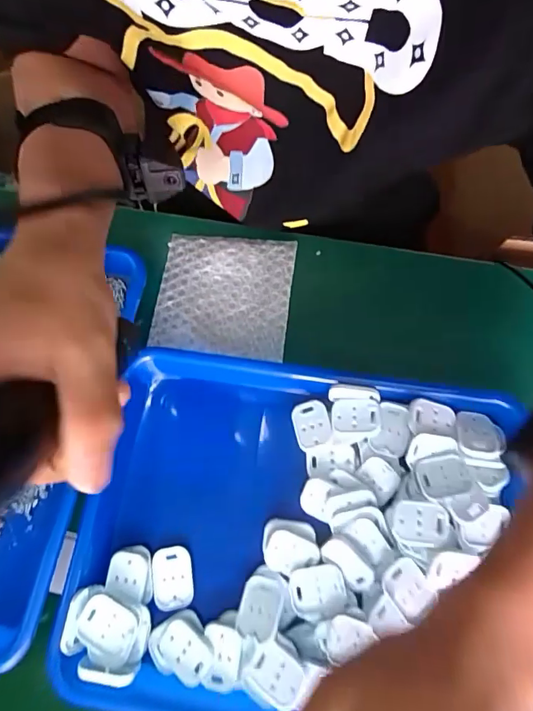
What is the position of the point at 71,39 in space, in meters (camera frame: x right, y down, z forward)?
(-0.138, -0.224, 0.304)

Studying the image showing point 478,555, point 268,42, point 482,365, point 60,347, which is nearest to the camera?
point 60,347

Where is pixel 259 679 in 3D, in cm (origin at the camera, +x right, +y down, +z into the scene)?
(-0.4, 21.7, 32.5)

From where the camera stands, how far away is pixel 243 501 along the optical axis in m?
0.38

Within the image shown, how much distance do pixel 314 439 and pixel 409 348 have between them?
0.426 feet

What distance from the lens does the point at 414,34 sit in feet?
0.70

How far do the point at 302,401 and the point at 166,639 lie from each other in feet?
0.65

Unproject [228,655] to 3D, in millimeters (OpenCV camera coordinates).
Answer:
(-26, 211, 342)

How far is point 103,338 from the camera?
0.20 meters

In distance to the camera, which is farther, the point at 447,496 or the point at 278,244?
the point at 278,244

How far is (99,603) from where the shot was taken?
0.35m

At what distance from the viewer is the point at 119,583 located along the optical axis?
362mm

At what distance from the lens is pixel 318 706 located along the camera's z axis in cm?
20.6

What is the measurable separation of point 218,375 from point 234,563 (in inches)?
5.73

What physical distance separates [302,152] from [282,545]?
0.31 metres

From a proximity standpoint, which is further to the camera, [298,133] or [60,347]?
[298,133]

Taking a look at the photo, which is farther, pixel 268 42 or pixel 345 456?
pixel 345 456

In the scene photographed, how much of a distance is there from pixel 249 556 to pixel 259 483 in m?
0.05

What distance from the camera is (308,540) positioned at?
1.162 ft

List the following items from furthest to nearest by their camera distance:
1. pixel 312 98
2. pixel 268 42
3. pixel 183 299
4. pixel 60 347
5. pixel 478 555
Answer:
pixel 183 299 → pixel 478 555 → pixel 312 98 → pixel 268 42 → pixel 60 347

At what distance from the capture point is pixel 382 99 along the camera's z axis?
0.830 ft

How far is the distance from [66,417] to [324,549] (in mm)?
237

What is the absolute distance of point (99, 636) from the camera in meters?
0.34
